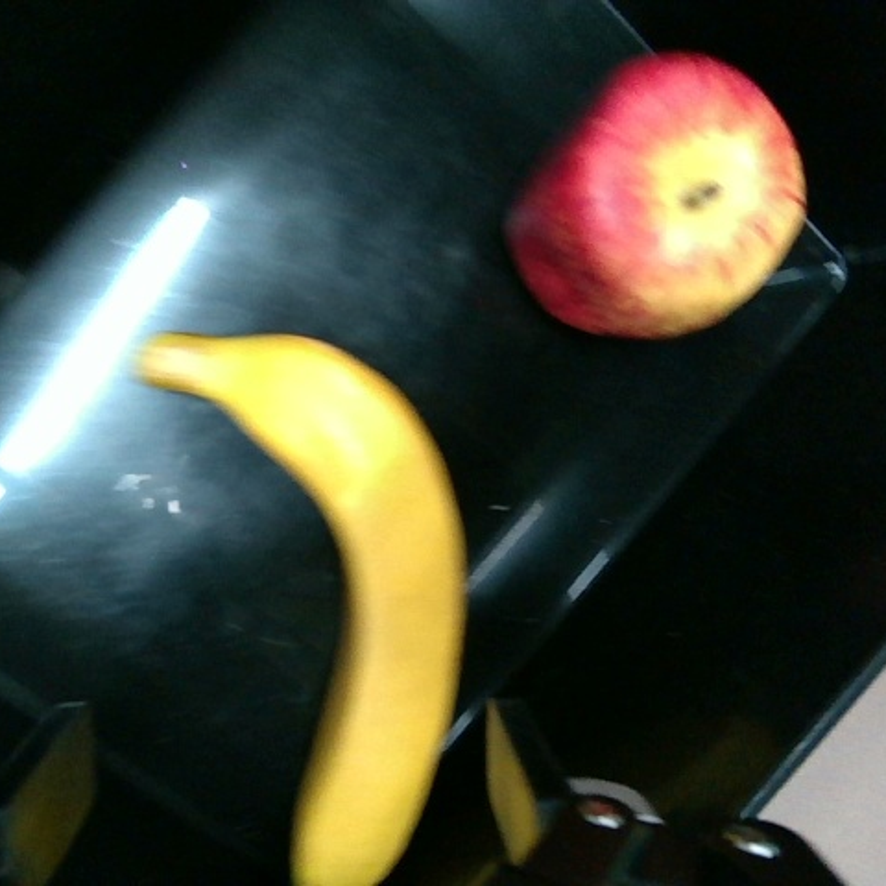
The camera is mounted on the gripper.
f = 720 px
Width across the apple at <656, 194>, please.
about 6cm
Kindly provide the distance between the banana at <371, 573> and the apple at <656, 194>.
about 12cm
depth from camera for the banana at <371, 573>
about 18cm
